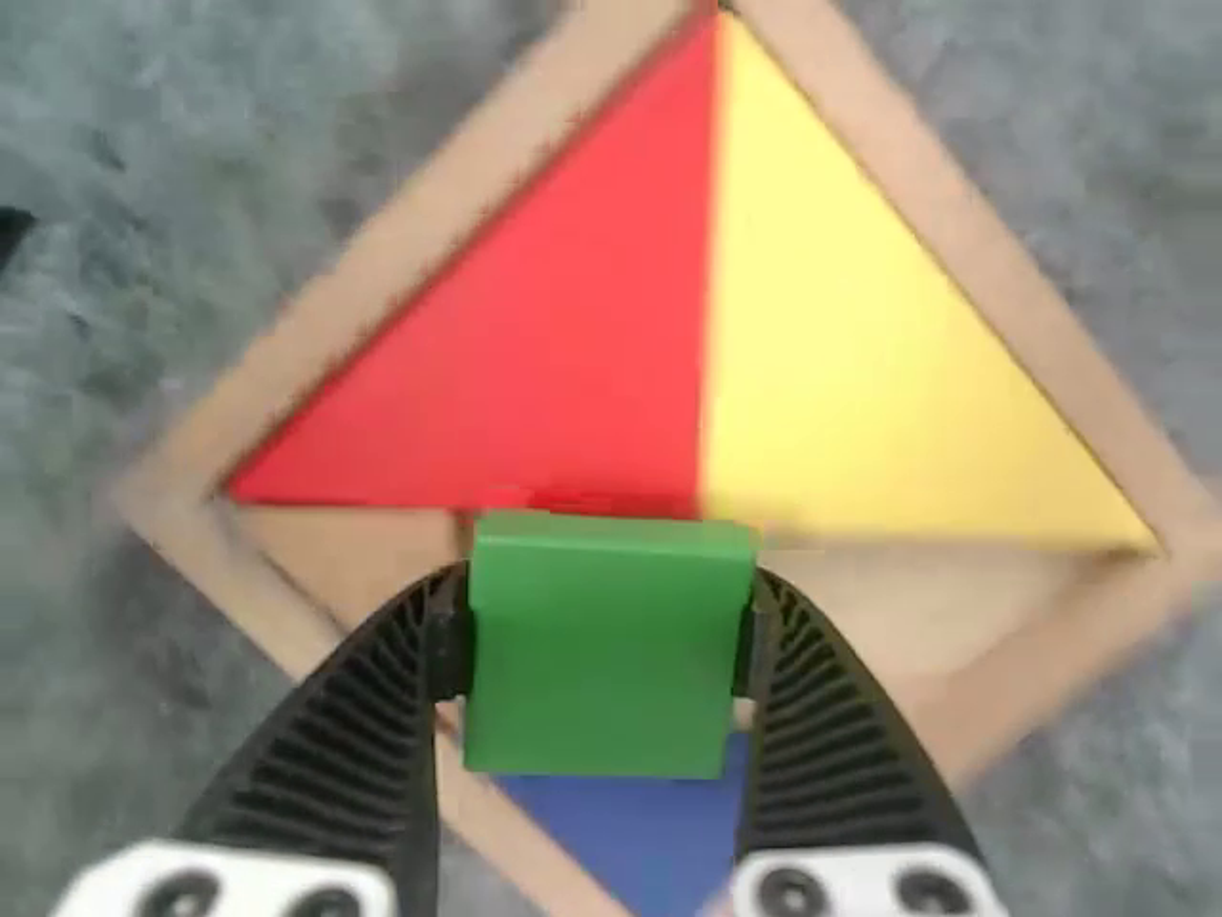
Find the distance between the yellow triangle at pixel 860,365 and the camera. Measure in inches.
5.0 in.
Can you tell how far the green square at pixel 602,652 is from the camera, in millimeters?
110 mm.
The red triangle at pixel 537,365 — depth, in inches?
4.9 in.
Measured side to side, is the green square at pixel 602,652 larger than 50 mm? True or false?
False.
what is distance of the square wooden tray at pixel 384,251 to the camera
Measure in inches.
4.8 in.
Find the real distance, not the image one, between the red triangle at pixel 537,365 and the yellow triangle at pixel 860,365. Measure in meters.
0.047 m.
